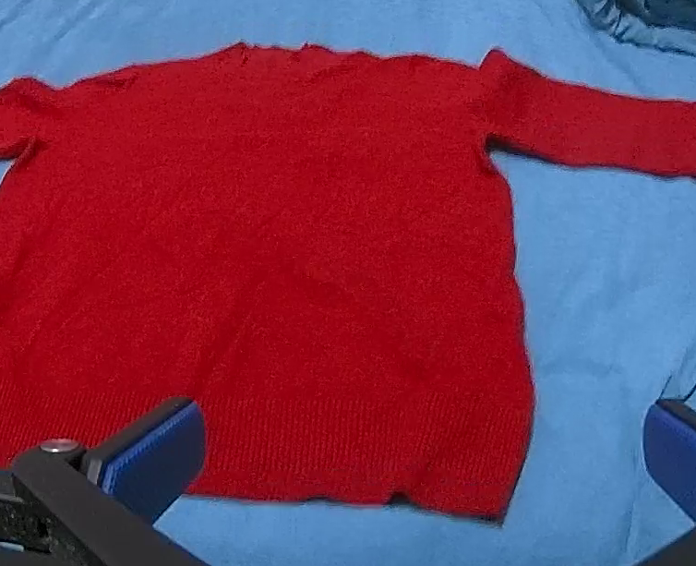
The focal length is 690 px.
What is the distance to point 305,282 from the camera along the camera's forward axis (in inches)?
15.66

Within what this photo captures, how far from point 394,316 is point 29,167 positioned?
0.324 metres

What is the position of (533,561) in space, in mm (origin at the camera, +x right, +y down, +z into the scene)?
(76, 120, 268)

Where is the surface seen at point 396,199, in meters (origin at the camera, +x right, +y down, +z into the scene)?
(0.032, -0.056, 0.457)

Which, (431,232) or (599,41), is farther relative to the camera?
(599,41)

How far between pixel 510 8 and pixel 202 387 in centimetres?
70.5

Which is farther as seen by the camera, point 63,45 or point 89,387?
point 63,45

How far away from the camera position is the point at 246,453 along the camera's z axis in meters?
0.314

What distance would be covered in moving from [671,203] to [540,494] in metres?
0.278

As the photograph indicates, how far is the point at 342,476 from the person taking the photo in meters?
0.303

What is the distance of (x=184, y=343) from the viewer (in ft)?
1.190

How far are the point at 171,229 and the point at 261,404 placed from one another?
0.519ft

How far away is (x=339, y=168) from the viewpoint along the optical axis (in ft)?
1.602

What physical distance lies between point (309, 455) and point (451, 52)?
1.841 feet

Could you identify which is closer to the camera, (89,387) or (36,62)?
(89,387)

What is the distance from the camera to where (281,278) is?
40.0 cm

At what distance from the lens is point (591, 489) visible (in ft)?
0.954

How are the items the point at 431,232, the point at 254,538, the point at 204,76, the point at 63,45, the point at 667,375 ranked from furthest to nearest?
1. the point at 63,45
2. the point at 204,76
3. the point at 431,232
4. the point at 667,375
5. the point at 254,538

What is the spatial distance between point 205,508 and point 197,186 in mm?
250

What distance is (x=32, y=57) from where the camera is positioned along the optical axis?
71.9cm

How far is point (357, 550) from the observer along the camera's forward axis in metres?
0.279

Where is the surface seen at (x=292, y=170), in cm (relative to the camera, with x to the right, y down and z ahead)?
(-4.1, -8.1, 48.9)

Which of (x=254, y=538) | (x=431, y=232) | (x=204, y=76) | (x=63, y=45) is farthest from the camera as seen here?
(x=63, y=45)
